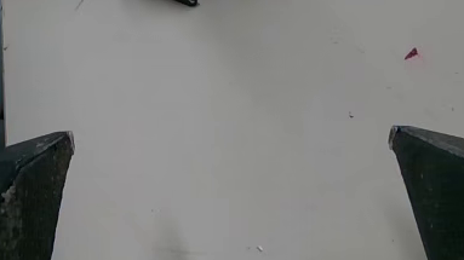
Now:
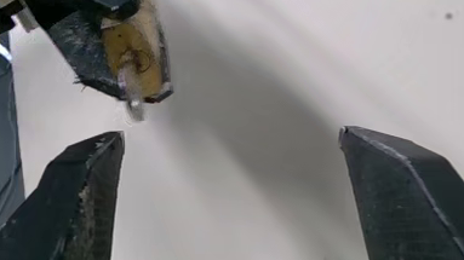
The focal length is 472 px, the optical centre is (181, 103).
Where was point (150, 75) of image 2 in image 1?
moved
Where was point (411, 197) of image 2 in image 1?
on the gripper
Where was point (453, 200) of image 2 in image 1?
on the gripper
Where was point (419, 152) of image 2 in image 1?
on the gripper
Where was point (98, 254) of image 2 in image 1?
on the gripper
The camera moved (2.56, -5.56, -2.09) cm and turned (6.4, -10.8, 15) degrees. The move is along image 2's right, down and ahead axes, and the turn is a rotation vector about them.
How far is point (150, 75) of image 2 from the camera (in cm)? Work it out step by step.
Match in image 1: it moved, so can't triangulate
Depth ≈ 11.0 cm
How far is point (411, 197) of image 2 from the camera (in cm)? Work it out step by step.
Match in image 1: it moves with the camera, so can't triangulate
Depth ≈ 7.2 cm
